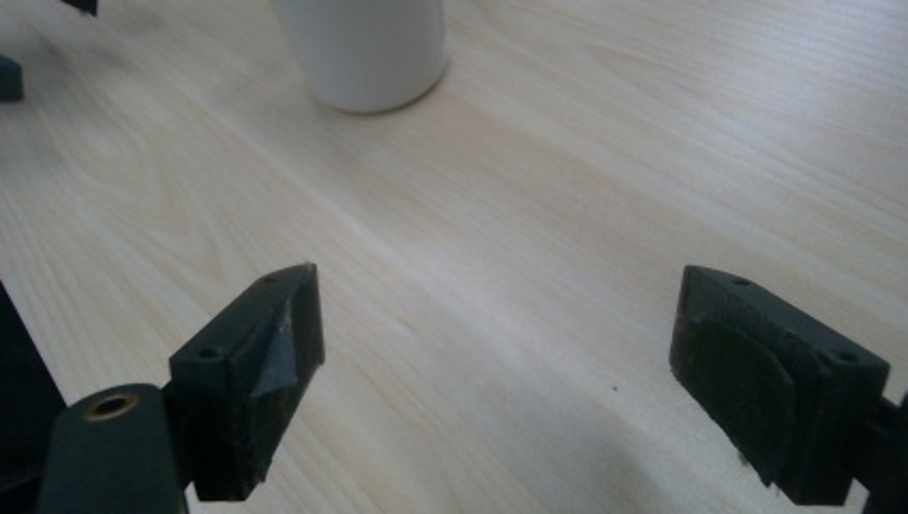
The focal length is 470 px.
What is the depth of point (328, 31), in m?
0.180
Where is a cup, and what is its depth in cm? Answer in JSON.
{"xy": [367, 43], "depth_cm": 18.5}
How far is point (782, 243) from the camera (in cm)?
15.8
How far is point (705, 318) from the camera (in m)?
0.086
